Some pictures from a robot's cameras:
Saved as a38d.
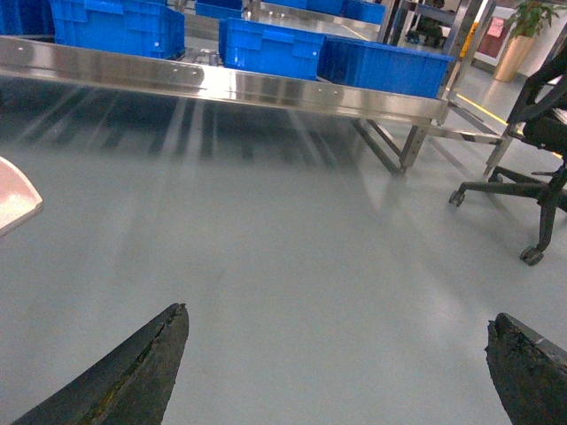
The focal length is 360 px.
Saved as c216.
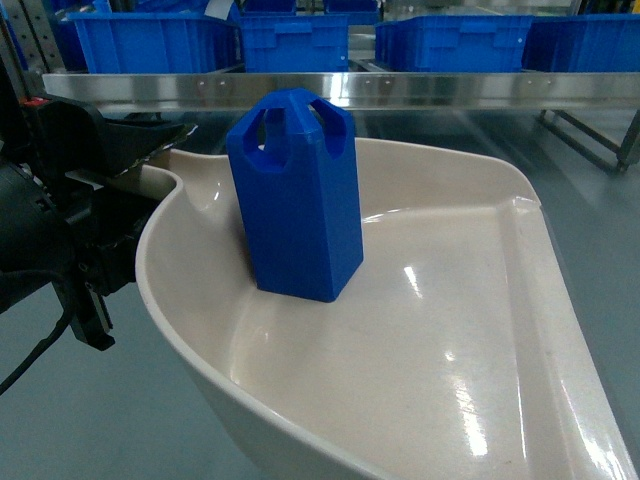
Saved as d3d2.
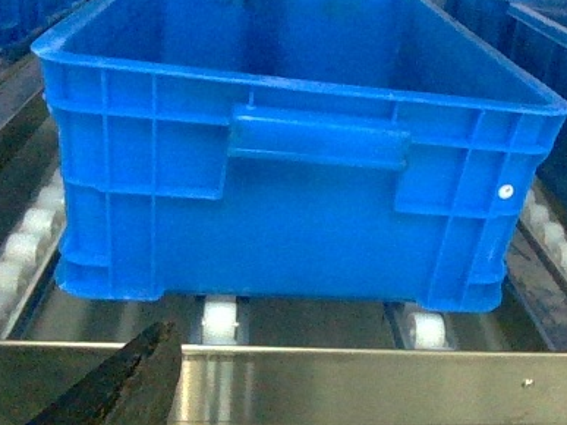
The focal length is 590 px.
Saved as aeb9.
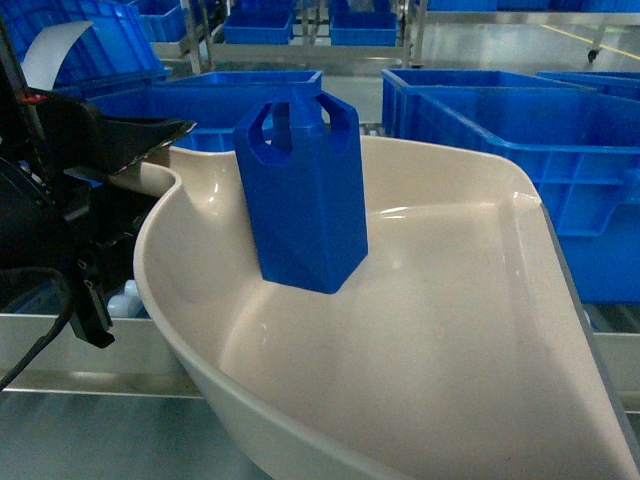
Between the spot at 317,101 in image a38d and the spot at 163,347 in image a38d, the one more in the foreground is the spot at 163,347 in image a38d.
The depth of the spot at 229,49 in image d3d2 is 0.76 m.
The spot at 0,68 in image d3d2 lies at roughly 0.74 m from the camera.
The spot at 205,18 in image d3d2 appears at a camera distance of 0.73 m.
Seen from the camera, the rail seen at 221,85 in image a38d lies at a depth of 1.13 m.
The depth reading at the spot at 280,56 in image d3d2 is 0.78 m.
